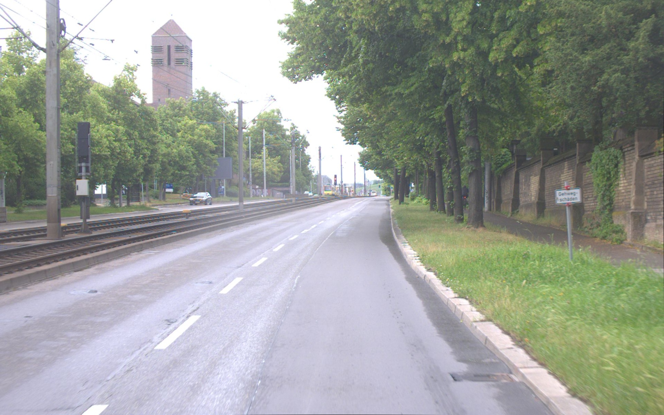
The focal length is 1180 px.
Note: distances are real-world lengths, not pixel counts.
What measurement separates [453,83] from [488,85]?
6.42 meters

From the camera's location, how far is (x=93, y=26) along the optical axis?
3427 centimetres

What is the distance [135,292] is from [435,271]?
5655 millimetres

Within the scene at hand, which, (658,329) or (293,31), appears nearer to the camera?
(658,329)

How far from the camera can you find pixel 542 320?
1144 centimetres

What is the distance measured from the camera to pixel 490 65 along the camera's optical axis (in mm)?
31886

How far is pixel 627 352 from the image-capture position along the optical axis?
29.2 feet

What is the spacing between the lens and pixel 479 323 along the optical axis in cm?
1309

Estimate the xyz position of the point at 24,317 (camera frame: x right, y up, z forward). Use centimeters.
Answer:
(-363, -135, 1406)

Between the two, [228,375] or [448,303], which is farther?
[448,303]

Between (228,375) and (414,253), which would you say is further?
(414,253)

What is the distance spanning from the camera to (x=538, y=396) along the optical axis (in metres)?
8.69

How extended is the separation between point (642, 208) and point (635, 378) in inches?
811

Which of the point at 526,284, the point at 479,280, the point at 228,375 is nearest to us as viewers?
the point at 228,375

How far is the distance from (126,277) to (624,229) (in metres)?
14.7

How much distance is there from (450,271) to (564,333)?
8.62 m

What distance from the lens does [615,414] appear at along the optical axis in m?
7.33

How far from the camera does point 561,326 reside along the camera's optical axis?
10393 millimetres

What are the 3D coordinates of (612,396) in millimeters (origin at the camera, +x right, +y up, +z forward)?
(1801, -1224, 7547)

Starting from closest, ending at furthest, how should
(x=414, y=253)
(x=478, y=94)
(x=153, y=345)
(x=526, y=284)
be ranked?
(x=153, y=345)
(x=526, y=284)
(x=414, y=253)
(x=478, y=94)

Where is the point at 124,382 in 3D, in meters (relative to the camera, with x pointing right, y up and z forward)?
(-1.64, -1.42, 9.44)

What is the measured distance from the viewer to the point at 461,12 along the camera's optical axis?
1285 inches

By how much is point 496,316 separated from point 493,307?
961 mm
